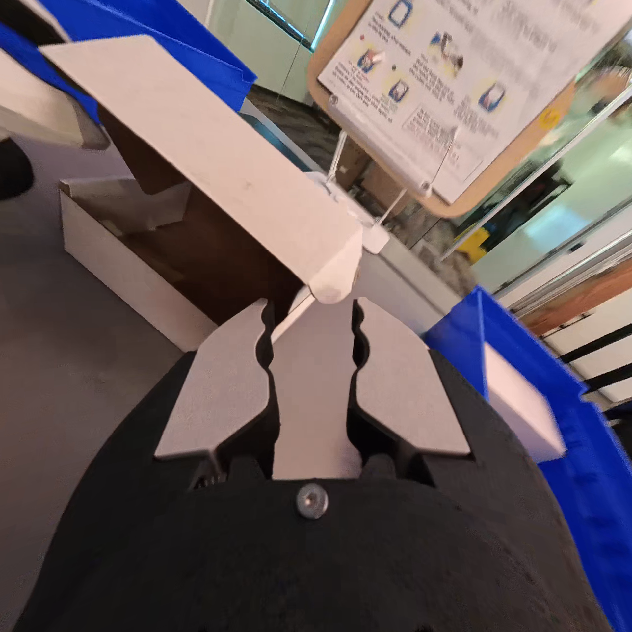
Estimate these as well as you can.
The z-distance from the camera to the spot at pixel (x=120, y=307) is 0.18 meters.
The box near (x=130, y=260) and the spot at pixel (x=266, y=65) are 5.06 meters apart.
The real-world distance between the spot at pixel (x=326, y=1) and the spot at pixel (x=338, y=151) is approximately 5.30 meters.
